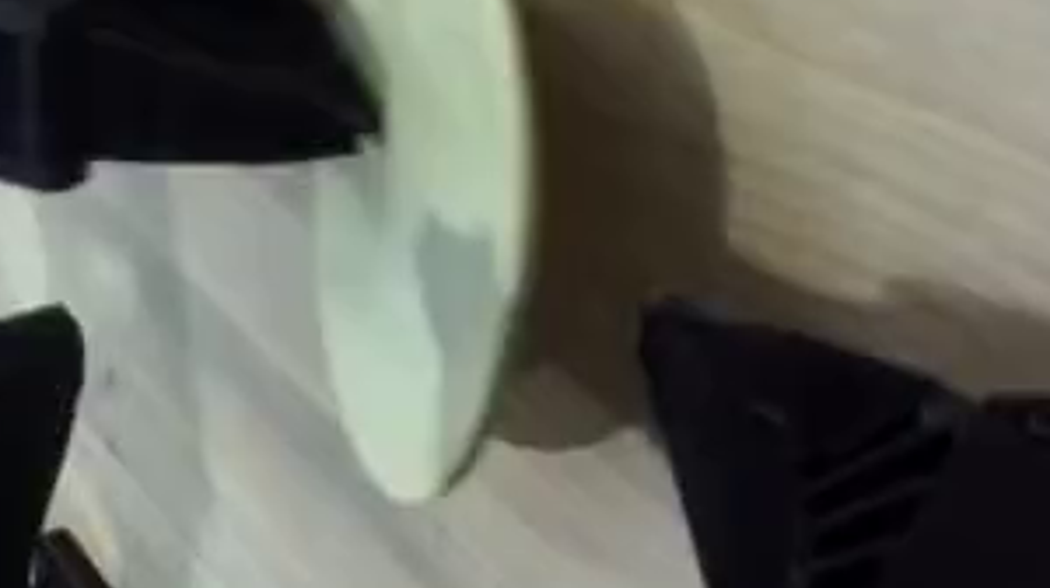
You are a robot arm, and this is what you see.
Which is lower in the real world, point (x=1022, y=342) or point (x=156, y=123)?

point (x=1022, y=342)

